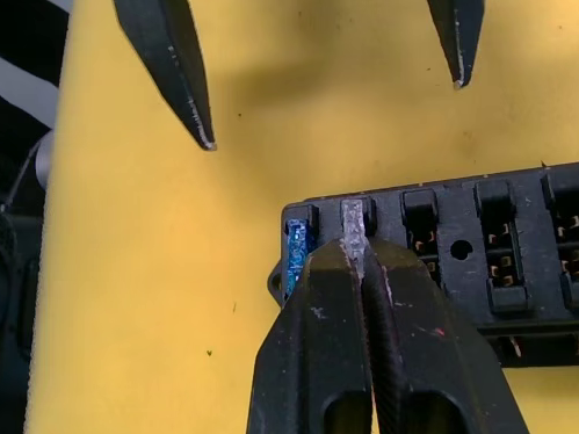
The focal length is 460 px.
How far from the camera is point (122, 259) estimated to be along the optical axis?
0.16 meters

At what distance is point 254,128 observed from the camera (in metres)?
0.16

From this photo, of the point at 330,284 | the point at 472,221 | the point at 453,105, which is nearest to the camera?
the point at 330,284

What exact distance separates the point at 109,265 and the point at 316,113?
89 millimetres

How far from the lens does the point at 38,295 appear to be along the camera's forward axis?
16.7cm

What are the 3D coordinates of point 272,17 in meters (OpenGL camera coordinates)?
(-0.007, 0.077, -0.173)

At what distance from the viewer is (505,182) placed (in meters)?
0.10

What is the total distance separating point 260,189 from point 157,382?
0.07 meters

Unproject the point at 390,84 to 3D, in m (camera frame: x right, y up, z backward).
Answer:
(0.035, 0.045, -0.151)

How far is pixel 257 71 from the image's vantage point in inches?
6.59

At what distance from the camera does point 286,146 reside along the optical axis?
0.508ft

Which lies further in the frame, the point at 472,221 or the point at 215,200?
the point at 215,200

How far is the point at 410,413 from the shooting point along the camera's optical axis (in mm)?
58

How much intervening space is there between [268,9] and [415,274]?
5.34 inches

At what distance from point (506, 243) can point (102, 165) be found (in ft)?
0.47

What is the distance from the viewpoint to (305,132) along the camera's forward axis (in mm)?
154

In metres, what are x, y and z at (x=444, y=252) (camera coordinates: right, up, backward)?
(0.037, -0.008, -0.105)

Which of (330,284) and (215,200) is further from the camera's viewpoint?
(215,200)

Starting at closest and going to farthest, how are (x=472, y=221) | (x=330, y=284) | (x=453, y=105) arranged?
(x=330, y=284), (x=472, y=221), (x=453, y=105)

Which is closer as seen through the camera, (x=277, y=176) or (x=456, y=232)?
(x=456, y=232)

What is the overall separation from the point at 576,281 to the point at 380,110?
8.1 centimetres

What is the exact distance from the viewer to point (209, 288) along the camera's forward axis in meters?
0.15

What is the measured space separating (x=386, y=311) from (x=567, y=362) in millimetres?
61
